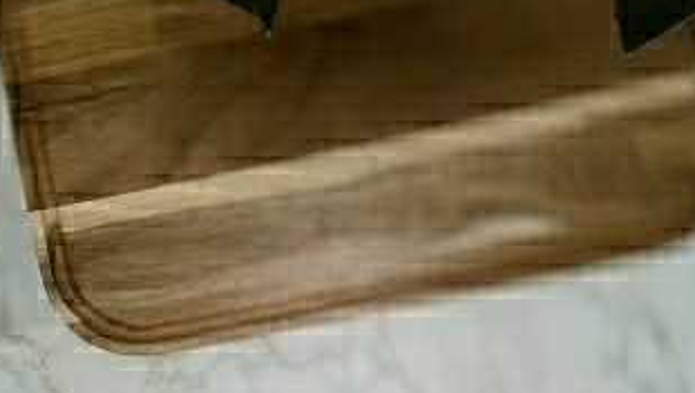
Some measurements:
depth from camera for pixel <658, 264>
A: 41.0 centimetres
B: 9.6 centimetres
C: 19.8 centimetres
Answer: A
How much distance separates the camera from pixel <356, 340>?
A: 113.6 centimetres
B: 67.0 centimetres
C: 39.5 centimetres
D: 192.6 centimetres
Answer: C
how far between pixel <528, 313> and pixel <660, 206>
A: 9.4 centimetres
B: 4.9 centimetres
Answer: A
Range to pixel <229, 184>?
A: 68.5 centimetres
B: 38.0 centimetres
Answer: B
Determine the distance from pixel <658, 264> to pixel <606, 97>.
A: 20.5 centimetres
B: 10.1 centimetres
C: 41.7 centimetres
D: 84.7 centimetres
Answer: B
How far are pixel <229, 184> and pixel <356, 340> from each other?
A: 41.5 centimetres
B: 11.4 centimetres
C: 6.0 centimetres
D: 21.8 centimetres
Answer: B
